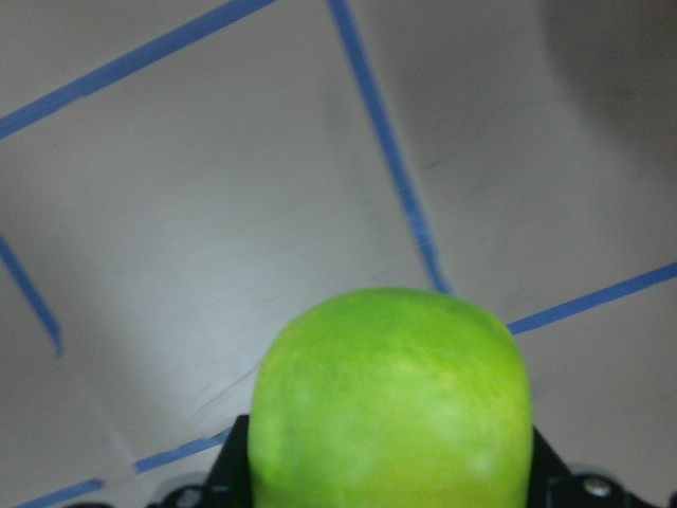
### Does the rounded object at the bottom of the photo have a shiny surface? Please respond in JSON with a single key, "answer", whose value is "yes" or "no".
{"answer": "yes"}

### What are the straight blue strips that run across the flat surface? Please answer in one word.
Tape

### Need the farther of the surface at (x=572, y=86) and the surface at (x=161, y=486) from the camera.
I think the surface at (x=161, y=486).

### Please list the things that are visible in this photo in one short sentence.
The photo shows a rounded green object, strips of blue tape on a pale grey surface, and dark gripper parts at the bottom edge.

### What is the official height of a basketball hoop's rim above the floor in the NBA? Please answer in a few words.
10 feet (about 3.05 metres)

### I want to know how far the green apple @ (x=390, y=402) is from the camera.
12 cm or so.

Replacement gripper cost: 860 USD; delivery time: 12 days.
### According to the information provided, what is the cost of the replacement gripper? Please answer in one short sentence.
The replacement gripper costs 860 USD.

### Say how far the surface at (x=40, y=65) is from the green apple @ (x=390, y=402).
They're about 27 cm apart.

